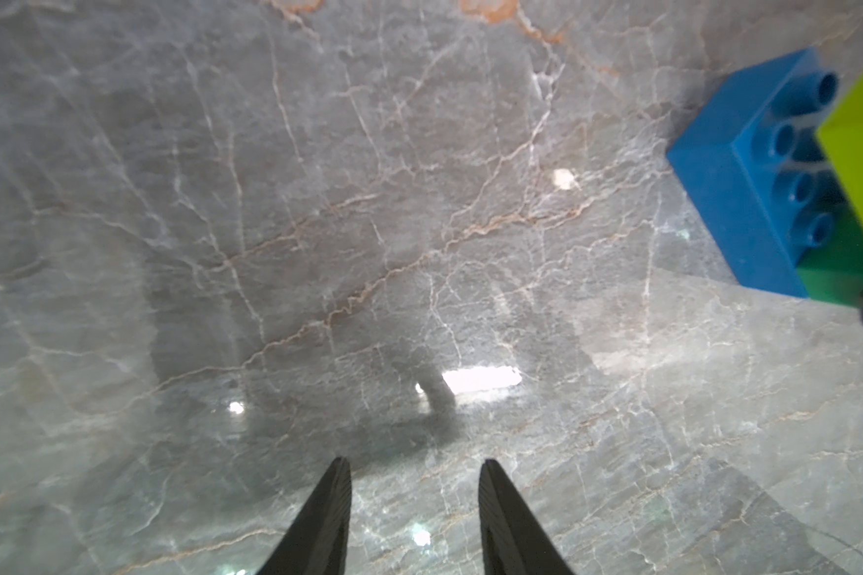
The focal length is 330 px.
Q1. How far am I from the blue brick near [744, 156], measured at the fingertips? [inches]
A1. 4.9 in

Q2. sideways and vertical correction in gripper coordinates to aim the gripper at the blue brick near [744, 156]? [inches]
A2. right 3.6 in and up 3.1 in

